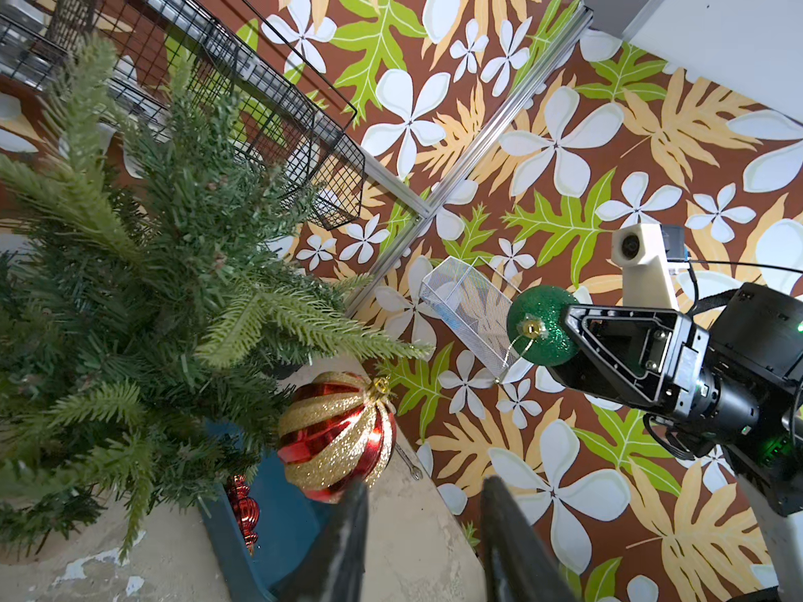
Relative to the red-and-gold ball seen at (x=336, y=429), which way is the green glitter ball seen at (x=537, y=335) in the photo: right or left? right
Tell me whether the red-and-gold ball seen at (x=336, y=429) needs to go down or up in the image to reach the green glitter ball seen at (x=537, y=335). up
Picture the gripper moving 8 centimeters forward the way it points: would its fingertips end up short of the green glitter ball seen at (x=537, y=335)? Write 1 for yes and 0 for no. 1
